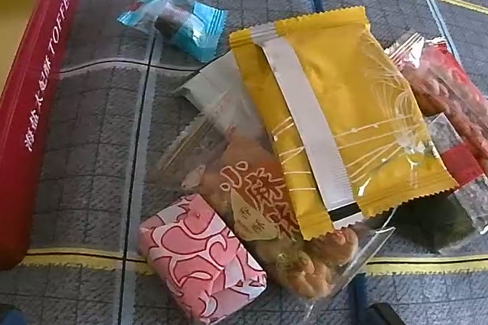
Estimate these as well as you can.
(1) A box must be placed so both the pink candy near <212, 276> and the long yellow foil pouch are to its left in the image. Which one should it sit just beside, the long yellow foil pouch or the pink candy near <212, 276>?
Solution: the long yellow foil pouch
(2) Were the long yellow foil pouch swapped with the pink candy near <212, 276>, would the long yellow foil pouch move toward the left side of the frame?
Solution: yes
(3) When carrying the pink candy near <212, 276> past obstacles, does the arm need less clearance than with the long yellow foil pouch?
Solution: yes
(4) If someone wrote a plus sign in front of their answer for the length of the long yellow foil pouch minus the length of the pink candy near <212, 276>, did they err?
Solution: no
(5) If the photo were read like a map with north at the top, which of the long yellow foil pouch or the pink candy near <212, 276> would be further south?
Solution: the pink candy
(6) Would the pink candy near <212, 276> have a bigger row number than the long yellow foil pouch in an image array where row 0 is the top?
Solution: yes
